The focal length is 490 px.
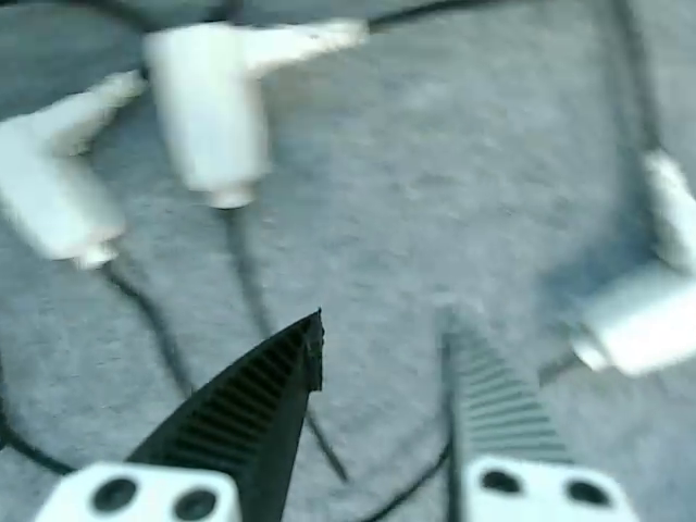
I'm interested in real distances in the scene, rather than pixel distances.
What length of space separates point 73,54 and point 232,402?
0.566 ft

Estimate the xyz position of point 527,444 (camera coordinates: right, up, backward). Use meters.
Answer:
(0.033, -0.032, -0.085)

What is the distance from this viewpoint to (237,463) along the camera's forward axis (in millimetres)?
84

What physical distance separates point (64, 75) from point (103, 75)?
0.057 ft

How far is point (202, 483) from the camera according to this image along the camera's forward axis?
0.075 meters

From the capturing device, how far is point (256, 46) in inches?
7.03

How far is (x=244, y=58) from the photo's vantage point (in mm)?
180

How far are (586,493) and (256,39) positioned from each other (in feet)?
0.547

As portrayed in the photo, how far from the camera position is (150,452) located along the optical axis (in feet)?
0.276

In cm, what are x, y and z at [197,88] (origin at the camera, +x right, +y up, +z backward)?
(-5.1, 6.0, -18.1)

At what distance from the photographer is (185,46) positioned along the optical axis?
0.583 feet

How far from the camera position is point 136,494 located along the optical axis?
2.93 inches

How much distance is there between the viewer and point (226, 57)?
17.9 cm

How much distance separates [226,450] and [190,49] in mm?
145

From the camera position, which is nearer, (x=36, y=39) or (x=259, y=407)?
(x=259, y=407)

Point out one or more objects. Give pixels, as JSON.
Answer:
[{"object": "chunky connector", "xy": [207, 109]}, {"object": "slanted connector", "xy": [49, 207]}]
